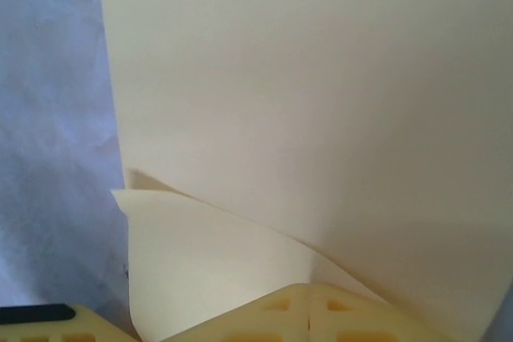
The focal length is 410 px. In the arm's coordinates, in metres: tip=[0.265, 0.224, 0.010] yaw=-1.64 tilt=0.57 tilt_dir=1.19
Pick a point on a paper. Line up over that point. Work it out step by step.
Paper: at (363, 71)
Going straight down, the gripper lands at: (317, 299)
Error right in the picture ≈ 0.010 m
Error up in the picture ≈ 0.053 m
Picture right, in the arm's axes = (cos(yaw), sin(yaw)) = (cos(-1.64), sin(-1.64)) = (-0.069, -0.998)
Picture up, in the arm's axes = (-sin(yaw), cos(yaw)) = (0.998, -0.069)
Move = error right × picture right + error up × picture up = 0.010 × (-0.069, -0.998) + 0.053 × (0.998, -0.069) = (0.052, -0.014) m
New position = tip + move = (0.265, 0.224) + (0.052, -0.014) = (0.317, 0.210) m
Length of the move = √(0.052² + (-0.014)²) = 0.054 m
Lined up before moving (within 0.02 m)? 0.054 ≥ 0.02, so no
